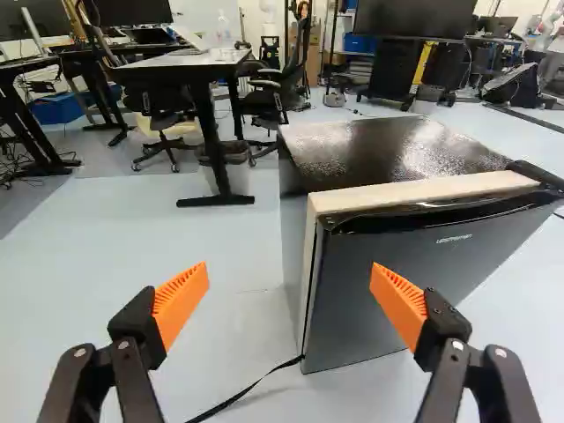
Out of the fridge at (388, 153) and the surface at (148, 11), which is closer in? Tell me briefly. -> The fridge at (388, 153) sits closer.
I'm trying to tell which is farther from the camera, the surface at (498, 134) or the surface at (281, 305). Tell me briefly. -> My answer is the surface at (498, 134).
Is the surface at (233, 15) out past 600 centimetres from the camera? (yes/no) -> No
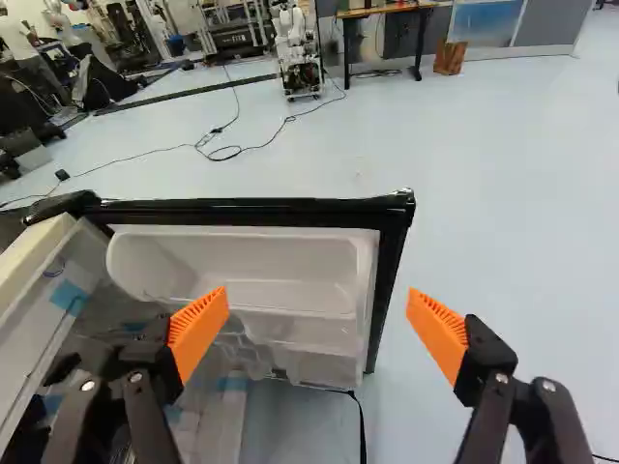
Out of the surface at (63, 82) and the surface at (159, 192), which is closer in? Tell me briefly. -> The surface at (159, 192) sits closer.
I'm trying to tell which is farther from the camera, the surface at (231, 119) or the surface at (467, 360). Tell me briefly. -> My answer is the surface at (231, 119).
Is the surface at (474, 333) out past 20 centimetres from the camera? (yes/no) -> No
